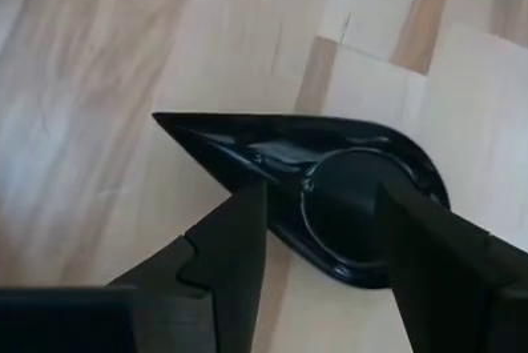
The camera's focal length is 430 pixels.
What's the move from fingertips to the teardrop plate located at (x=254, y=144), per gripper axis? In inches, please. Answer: left 0.7, then up 0.4, then forward 0.7
